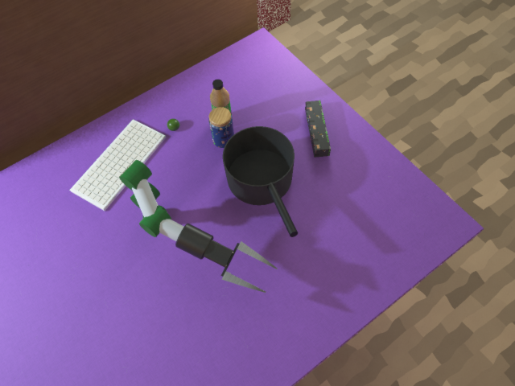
Q1. Give me the range from the camera to the jar at (220, 126).
A: 4.5 ft B: 8.9 ft
A1. A

Q2. How far is the pot at (261, 166) from where the picture was taken?
A: 4.7 ft B: 8.1 ft
A2. A

Q3. Tell me the distance between the camera and the point at (83, 184).
A: 1.1 ft B: 0.5 ft C: 4.6 ft D: 2.2 ft
A3. C

Q4. At what distance from the camera does the box at (317, 129) appear?
A: 2.6 ft B: 4.7 ft
A4. B

Q5. camera to the point at (429, 235) distance pls
A: 6.4 ft B: 4.3 ft C: 9.7 ft
A5. B

Q6. So how far is the pot at (261, 166) from the point at (429, 235)?
A: 3.1 ft B: 1.7 ft
A6. B

Q7. Measure the keyboard at (114, 163) to the jar at (220, 126), straight line.
A: 0.6 ft B: 1.6 ft C: 0.8 ft D: 1.1 ft
A7. D

Q8. How far off is the keyboard at (114, 163) from whoever took this picture?
A: 9.3 ft B: 4.7 ft
A8. B

